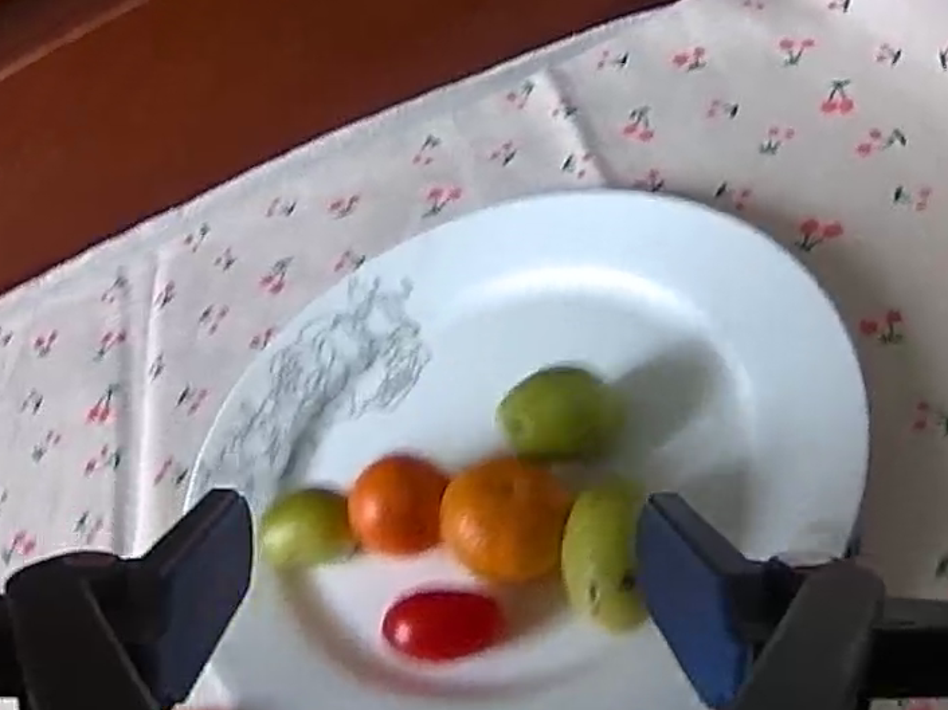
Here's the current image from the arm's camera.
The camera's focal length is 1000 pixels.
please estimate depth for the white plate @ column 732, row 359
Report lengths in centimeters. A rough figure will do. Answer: 28 cm.
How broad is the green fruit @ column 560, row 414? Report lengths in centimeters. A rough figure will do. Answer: 4 cm.
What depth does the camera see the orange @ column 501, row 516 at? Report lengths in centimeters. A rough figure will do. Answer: 25 cm.
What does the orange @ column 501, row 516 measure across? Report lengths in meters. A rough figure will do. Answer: 0.03 m.
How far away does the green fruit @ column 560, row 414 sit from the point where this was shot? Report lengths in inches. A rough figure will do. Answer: 11 in.
